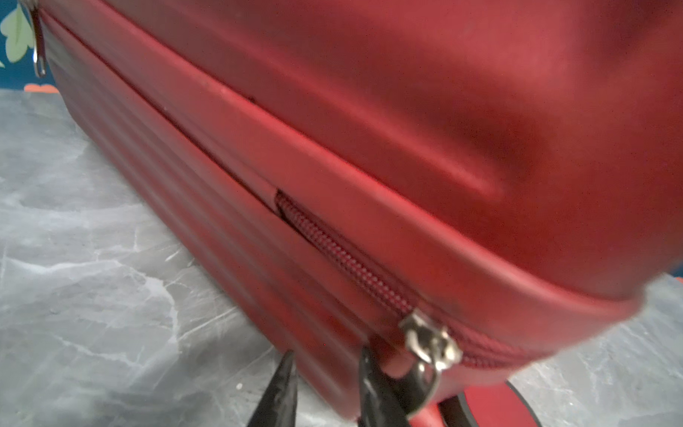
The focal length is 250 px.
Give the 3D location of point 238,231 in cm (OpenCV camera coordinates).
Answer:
(-4.6, 0.8, 10.9)

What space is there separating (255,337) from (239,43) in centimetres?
16.2

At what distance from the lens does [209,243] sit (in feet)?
0.467

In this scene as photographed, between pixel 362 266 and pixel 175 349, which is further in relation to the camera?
pixel 175 349

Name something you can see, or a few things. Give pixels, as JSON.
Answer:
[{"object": "silver zip slider", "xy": [430, 343]}]

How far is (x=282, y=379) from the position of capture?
0.074 meters

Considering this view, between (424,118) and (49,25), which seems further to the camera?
(49,25)

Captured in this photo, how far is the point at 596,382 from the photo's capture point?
0.774ft

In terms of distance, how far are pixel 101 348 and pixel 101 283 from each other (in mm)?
45

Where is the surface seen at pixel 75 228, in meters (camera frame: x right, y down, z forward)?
(-0.204, 0.011, 0.183)

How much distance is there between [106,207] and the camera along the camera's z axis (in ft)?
0.673

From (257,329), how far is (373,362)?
0.117 m

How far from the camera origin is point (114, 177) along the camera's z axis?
231 millimetres

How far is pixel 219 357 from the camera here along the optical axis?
0.152 metres

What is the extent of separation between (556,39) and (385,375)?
8.4cm

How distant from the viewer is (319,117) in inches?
2.41

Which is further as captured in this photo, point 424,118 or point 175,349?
point 175,349

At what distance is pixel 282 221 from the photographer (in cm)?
8.1
